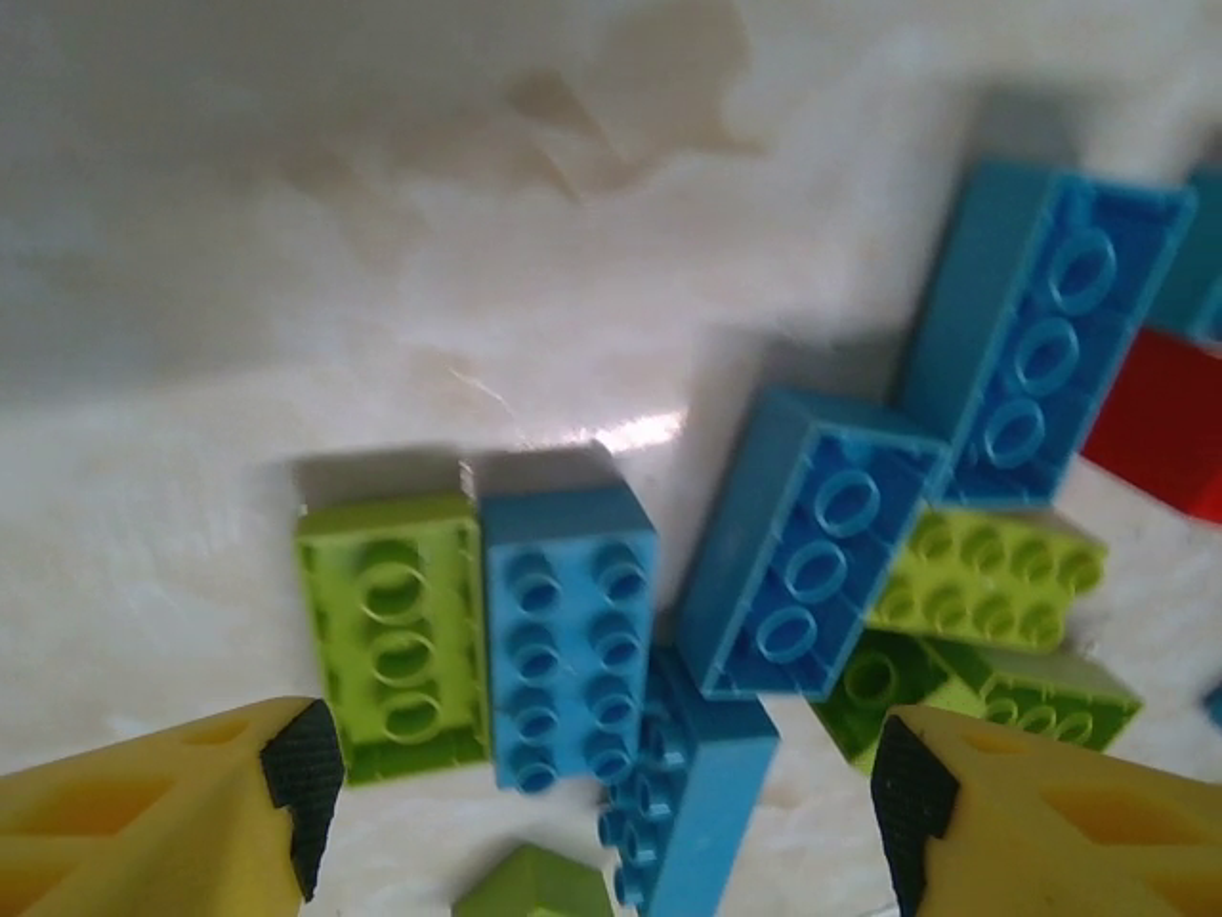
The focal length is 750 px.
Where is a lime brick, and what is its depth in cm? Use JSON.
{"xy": [392, 631], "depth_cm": 14.4}
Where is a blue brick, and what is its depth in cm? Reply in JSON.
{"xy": [564, 640], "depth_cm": 14.6}
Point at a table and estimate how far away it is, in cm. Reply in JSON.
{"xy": [289, 230], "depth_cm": 11.7}
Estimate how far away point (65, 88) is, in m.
0.102
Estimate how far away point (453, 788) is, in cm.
18.5
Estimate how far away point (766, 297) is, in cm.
14.4
